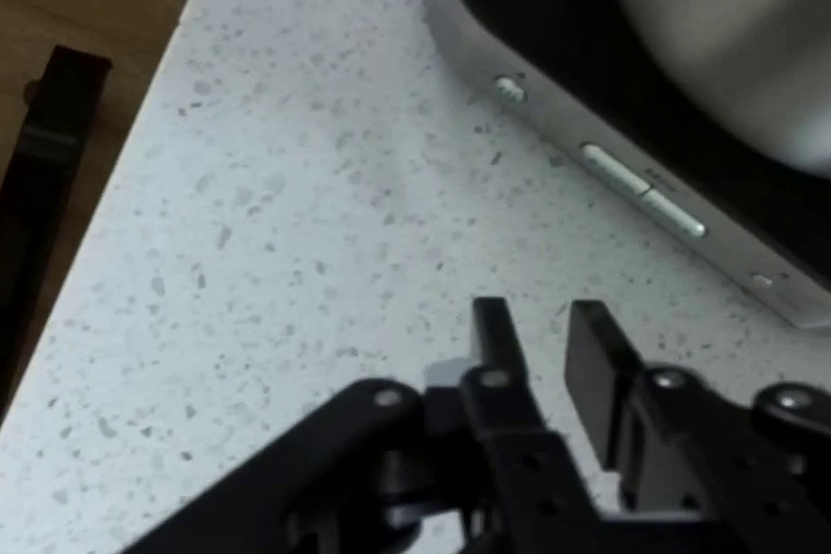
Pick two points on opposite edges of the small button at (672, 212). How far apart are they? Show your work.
Actual size ≈ 2.0 cm
Endpoints: (646, 193), (704, 235)
Size in pixels = sqrt((704 - 646)^2 + (235 - 193)^2) = 72 px
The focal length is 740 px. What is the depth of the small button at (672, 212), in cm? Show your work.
Distance from the camera = focal length * actual size / size in pixels = 740 * 2.0 / 72 = 20.6 cm
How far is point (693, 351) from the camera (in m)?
0.216
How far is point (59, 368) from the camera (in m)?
0.184
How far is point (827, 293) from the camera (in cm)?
18.9
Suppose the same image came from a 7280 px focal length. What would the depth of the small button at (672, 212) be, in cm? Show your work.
Distance from the camera = focal length * actual size / size in pixels = 7280 * 2.0 / 72 = 202.2 cm
